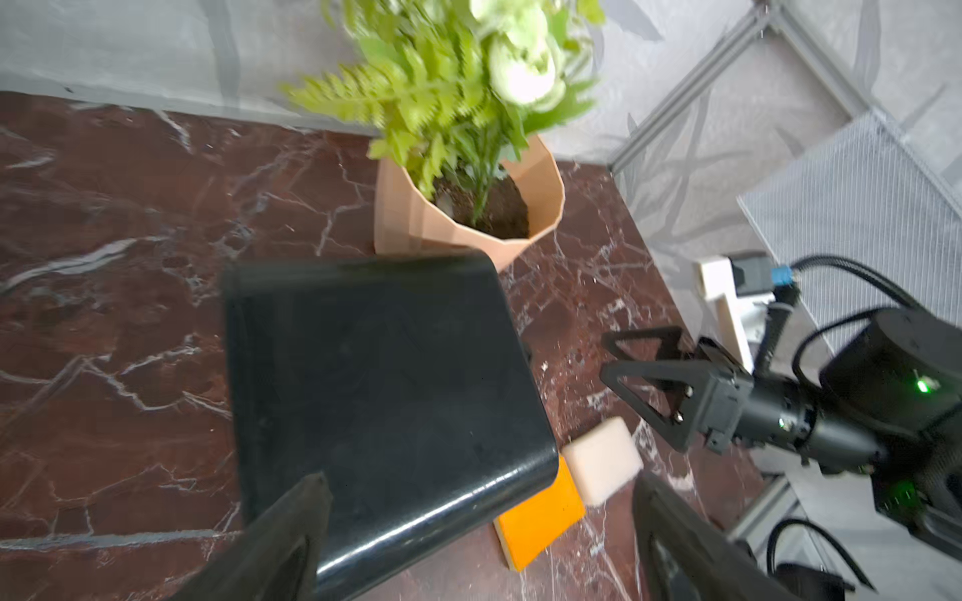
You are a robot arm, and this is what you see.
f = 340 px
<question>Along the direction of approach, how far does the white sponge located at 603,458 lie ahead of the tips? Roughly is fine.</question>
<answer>approx. 10in</answer>
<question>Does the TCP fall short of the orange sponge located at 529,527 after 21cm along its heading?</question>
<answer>no</answer>
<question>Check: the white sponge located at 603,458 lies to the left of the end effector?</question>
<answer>no</answer>
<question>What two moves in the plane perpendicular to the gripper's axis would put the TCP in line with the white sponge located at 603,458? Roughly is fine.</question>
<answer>7in to the right, 12in down</answer>
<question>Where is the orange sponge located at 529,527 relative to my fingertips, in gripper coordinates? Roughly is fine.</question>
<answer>2in to the right, 12in down, 7in forward</answer>
